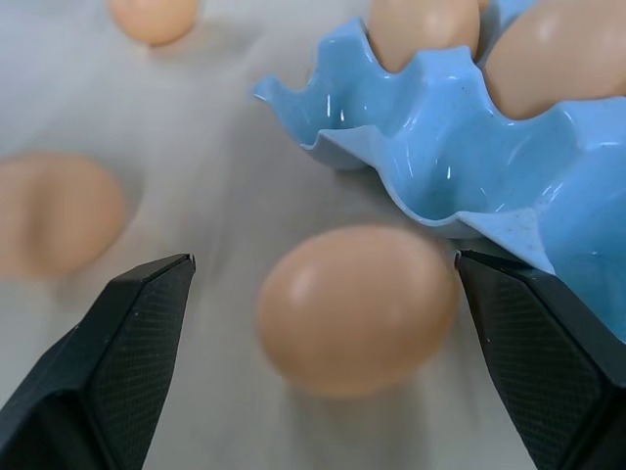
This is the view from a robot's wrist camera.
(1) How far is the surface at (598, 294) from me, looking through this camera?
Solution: It's about 105 millimeters away.
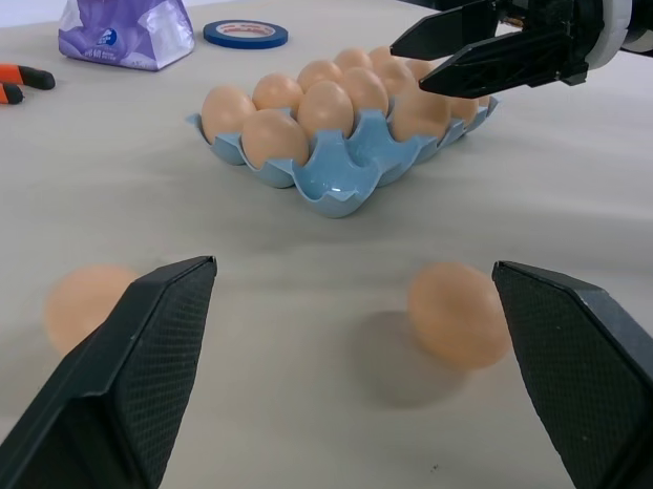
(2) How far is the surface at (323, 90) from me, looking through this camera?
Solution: It's about 283 millimeters away.
